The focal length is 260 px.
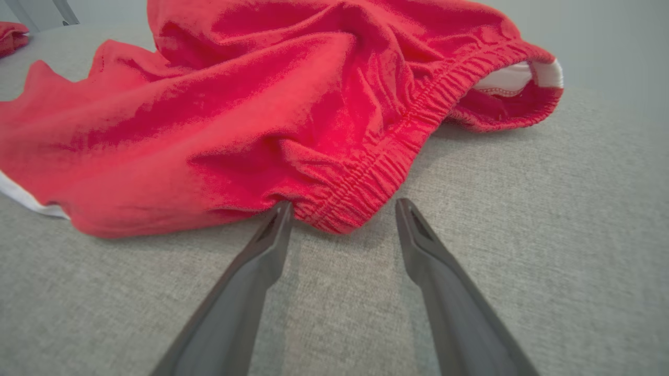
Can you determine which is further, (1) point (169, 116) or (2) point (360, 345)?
(1) point (169, 116)

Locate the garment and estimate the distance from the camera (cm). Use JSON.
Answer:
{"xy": [251, 115], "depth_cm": 11.4}

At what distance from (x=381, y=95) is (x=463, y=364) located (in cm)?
10.4

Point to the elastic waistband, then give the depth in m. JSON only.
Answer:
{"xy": [366, 183], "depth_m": 0.108}

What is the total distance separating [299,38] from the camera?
0.411 feet

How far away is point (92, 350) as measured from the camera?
0.299ft

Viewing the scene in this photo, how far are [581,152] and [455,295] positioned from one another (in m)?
0.163

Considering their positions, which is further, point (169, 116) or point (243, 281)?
point (169, 116)

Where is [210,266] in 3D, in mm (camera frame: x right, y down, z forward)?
(-53, 34, 110)

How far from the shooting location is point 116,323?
9.7cm

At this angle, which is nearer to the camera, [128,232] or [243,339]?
[243,339]

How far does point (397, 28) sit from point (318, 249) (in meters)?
0.114

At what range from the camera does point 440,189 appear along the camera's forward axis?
13.6cm

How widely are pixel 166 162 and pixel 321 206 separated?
0.066 meters

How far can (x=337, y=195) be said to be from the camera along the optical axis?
4.28 inches

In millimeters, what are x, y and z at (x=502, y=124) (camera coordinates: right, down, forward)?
(103, -38, 158)

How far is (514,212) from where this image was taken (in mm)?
127

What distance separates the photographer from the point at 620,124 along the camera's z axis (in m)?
0.184

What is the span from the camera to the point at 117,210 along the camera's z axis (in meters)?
0.107
